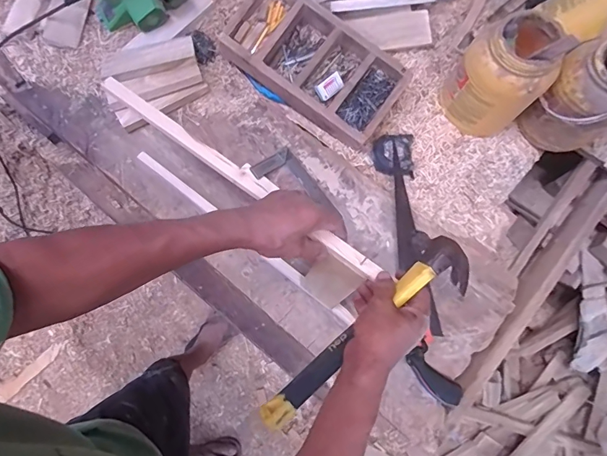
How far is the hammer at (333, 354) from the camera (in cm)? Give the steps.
Edge pixels: (269, 429), (459, 245)
Actual size parallel to the image plane: about 33.8 cm
Apparent size = sqrt((459 - 269)^2 + (429 - 245)^2) = 264 px
Focal length: about 390 px
Depth = focal length * actual size / apparent size = 390 * 33.8 / 264 = 49.9 cm
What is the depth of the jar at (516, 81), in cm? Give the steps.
Edge pixels: (556, 21), (453, 124)
Actual size parallel to the image plane: about 28.4 cm
Apparent size = sqrt((556 - 453)^2 + (124 - 21)^2) = 146 px
Depth = focal length * actual size / apparent size = 390 * 28.4 / 146 = 75.9 cm
